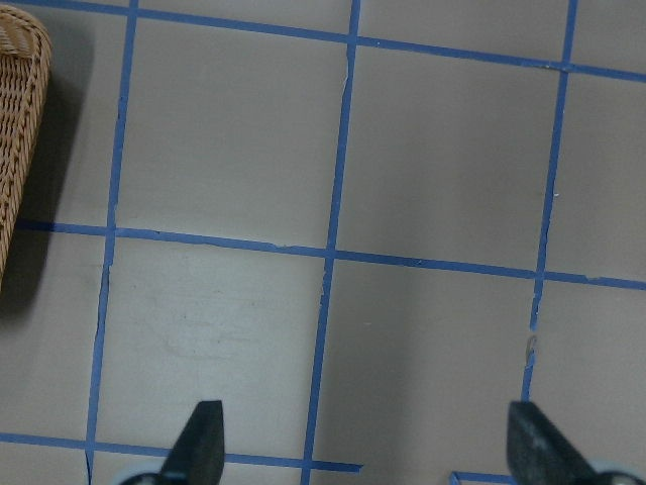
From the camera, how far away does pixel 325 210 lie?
522 mm

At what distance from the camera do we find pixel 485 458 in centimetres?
53.8

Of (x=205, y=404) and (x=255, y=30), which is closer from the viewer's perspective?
(x=205, y=404)

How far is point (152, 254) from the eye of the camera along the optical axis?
51.4cm

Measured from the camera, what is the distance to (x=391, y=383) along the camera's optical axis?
0.531 meters

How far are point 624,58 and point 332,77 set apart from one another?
33.6cm

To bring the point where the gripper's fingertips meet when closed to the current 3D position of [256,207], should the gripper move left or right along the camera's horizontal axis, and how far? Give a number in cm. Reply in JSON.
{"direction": "left", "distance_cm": 8.9}

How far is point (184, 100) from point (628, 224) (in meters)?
0.522

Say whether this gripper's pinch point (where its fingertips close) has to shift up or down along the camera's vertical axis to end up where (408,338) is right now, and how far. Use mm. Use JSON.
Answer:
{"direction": "down", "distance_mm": 50}

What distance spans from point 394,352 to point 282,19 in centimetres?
39.0

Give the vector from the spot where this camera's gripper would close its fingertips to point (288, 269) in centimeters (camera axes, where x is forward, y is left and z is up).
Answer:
(36.2, 5.4, 3.0)

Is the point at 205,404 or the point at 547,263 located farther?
the point at 547,263

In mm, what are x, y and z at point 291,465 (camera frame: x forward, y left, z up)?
(528, 39, -249)

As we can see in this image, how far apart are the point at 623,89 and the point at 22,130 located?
25.08 inches

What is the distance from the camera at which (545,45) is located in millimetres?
529

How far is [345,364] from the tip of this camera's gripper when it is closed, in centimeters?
37.6

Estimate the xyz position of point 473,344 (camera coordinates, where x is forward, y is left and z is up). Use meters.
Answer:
(0.534, -0.169, -0.114)

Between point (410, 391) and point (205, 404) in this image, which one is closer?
point (205, 404)

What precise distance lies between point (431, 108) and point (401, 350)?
274 mm

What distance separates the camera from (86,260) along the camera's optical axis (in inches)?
20.12

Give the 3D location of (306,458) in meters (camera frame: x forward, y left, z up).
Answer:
(0.529, 0.022, -0.241)

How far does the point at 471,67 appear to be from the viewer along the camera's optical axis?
1.724ft

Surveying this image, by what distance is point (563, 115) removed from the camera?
0.532 meters

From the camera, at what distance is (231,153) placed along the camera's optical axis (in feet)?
1.692

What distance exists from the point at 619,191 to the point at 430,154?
22.4 centimetres
